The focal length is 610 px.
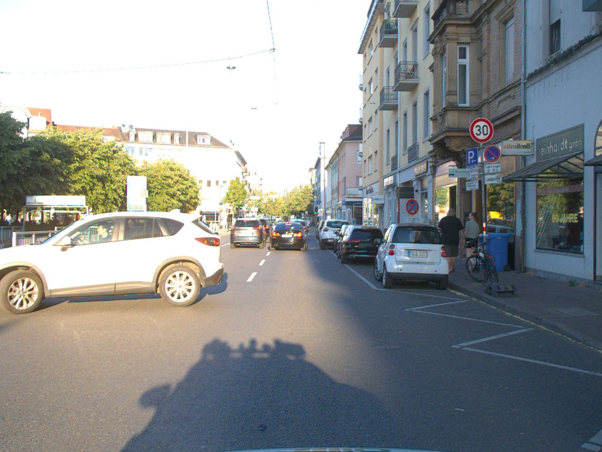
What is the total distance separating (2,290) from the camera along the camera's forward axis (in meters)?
9.92

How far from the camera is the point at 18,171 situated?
37419mm

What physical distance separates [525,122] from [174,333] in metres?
12.4

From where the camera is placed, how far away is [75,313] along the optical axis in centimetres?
1043

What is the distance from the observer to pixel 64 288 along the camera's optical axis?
10.5m

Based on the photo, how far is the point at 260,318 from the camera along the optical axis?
9913mm

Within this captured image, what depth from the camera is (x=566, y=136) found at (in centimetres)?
1462

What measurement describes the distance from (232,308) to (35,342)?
391 cm

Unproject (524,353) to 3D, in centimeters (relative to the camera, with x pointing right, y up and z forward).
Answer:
(279, -151, 754)

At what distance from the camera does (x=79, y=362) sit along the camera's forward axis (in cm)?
679

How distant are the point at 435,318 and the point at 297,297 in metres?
3.53

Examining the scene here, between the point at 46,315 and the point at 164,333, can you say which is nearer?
the point at 164,333

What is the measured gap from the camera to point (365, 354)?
7307 mm

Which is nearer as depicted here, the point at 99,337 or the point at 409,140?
the point at 99,337

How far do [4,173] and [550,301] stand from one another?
33.9m

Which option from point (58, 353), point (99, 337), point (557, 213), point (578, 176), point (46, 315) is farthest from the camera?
point (557, 213)

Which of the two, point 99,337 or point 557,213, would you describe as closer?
point 99,337

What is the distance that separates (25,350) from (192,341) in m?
2.01

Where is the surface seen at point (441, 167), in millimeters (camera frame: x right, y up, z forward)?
(6265, 2497, 26902)

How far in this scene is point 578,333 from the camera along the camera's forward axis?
8731 mm

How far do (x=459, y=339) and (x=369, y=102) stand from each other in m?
46.2

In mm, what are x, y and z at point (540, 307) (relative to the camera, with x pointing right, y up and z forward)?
(4397, -1429, 11110)

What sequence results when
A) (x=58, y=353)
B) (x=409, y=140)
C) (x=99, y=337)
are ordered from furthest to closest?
(x=409, y=140) → (x=99, y=337) → (x=58, y=353)
